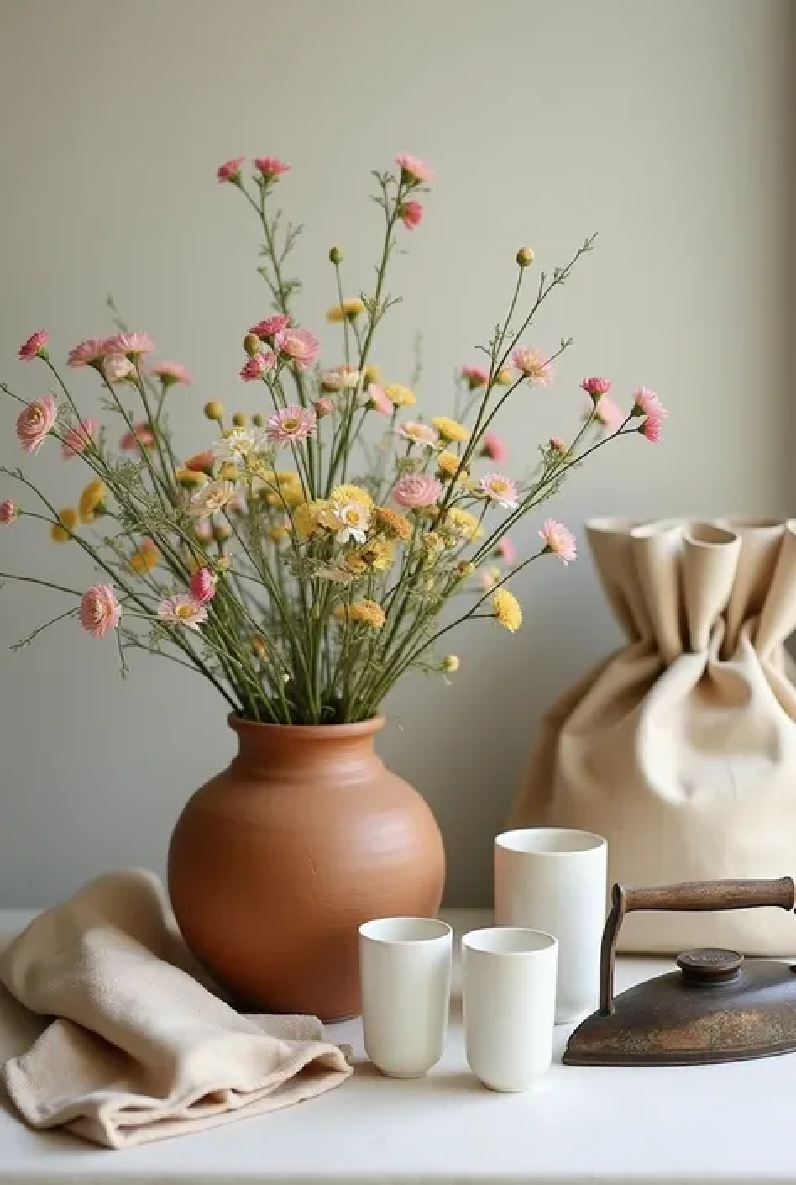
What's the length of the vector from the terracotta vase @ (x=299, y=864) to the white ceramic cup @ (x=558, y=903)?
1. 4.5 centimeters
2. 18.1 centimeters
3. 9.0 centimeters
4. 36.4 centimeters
2
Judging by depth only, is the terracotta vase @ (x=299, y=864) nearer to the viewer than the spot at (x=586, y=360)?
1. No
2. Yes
2
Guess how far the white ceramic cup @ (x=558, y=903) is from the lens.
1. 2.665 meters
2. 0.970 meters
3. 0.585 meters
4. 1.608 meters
4
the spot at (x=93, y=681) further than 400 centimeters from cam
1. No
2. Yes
1
